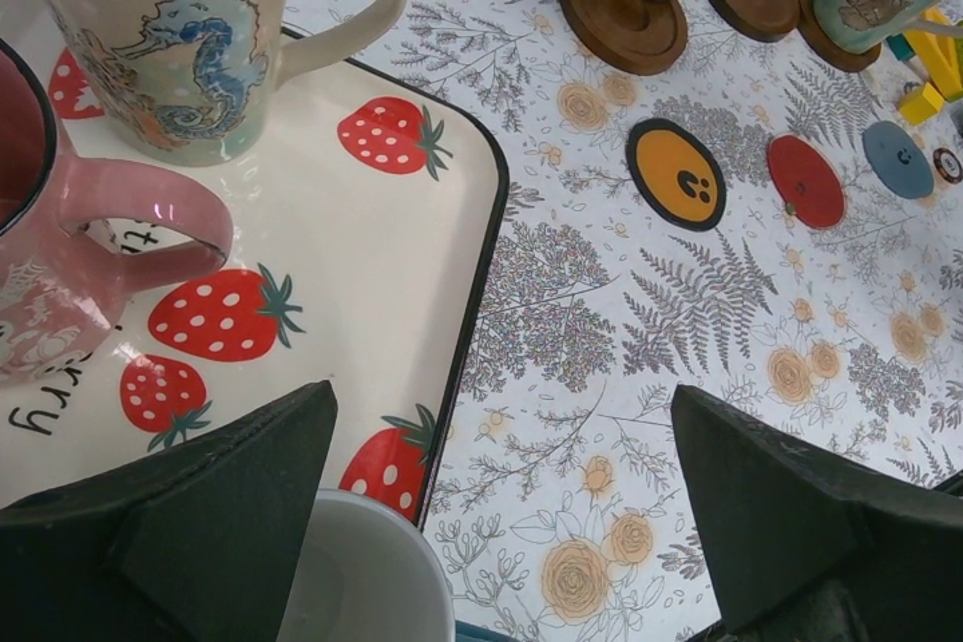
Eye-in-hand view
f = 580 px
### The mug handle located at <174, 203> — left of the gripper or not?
yes

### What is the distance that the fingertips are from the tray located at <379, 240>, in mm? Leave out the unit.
185

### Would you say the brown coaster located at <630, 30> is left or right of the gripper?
right

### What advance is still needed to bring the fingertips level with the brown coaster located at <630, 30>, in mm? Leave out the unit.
369

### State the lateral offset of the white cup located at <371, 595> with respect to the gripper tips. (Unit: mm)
left: 50

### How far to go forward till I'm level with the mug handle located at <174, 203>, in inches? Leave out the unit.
2.3

